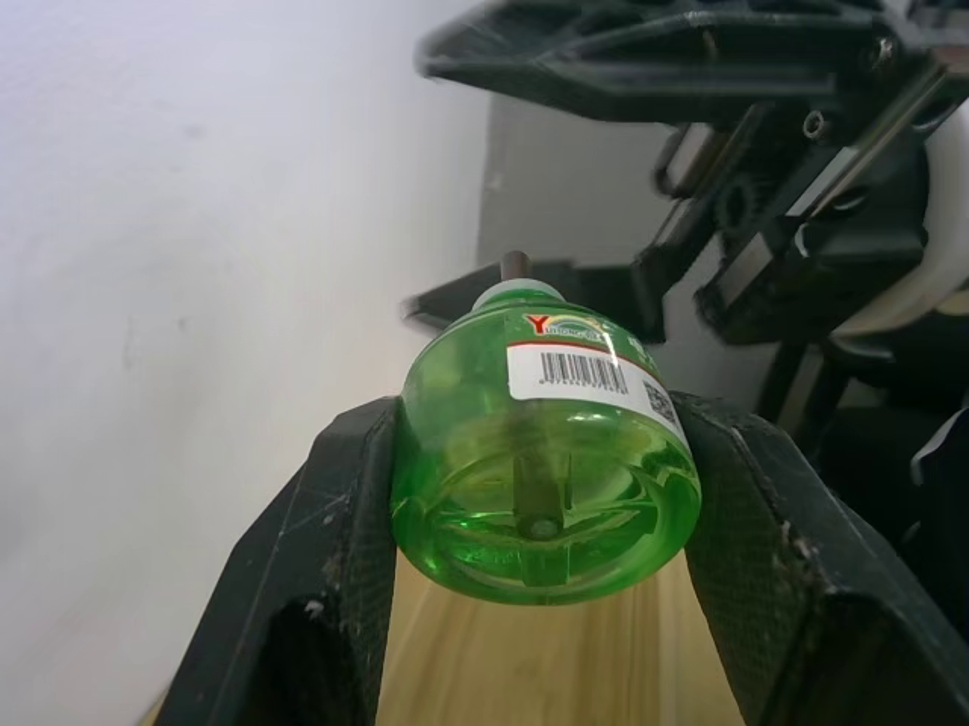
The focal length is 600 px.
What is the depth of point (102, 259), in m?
0.223
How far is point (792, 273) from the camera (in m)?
0.117
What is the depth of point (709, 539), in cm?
8.1
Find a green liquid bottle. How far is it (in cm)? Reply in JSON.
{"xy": [545, 471], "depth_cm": 7.7}
